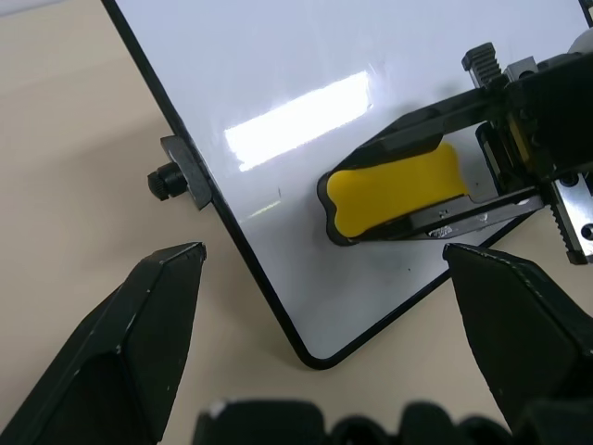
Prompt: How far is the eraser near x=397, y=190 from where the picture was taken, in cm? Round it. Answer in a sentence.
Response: Relative to the camera, the eraser near x=397, y=190 sits at a depth of 15 cm.

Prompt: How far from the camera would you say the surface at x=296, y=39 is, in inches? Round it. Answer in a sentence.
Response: The range from the camera to the surface at x=296, y=39 is 6 in.

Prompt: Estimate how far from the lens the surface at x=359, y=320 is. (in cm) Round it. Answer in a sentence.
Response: The camera is separated from the surface at x=359, y=320 by 17 cm.

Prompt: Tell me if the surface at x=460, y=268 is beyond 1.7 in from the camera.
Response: yes

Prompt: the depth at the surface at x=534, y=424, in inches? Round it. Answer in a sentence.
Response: In this image, the depth of the surface at x=534, y=424 is roughly 2 in.

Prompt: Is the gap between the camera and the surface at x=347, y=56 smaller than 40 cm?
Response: yes

